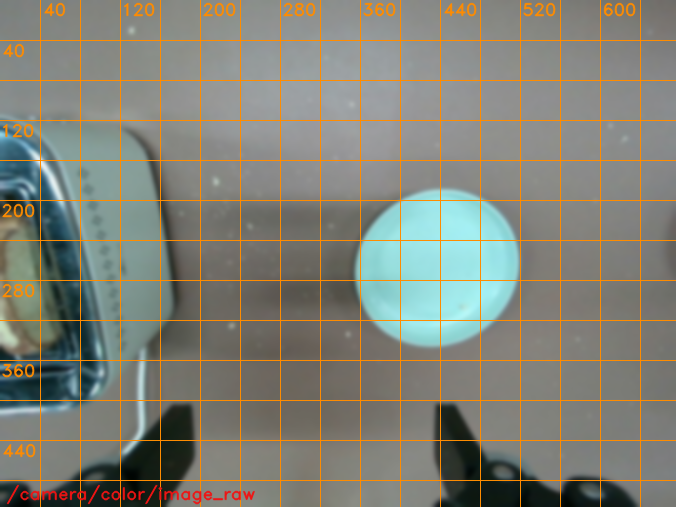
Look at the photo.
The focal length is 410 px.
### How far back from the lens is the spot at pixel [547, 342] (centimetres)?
roughly 55.2 cm

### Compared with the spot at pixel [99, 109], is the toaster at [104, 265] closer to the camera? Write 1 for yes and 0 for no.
1

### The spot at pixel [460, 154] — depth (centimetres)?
roughly 48.0 cm

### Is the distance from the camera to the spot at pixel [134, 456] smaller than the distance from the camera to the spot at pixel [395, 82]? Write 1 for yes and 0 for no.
1

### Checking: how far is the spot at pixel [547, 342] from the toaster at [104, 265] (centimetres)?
roughly 53.5 cm

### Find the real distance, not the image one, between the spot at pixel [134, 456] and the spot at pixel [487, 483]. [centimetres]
roughly 9.6 cm

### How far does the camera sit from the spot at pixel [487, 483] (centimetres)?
roughly 10.0 cm

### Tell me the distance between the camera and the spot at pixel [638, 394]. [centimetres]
roughly 57.9 cm

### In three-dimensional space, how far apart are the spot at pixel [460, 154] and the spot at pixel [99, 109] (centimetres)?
roughly 41.3 cm

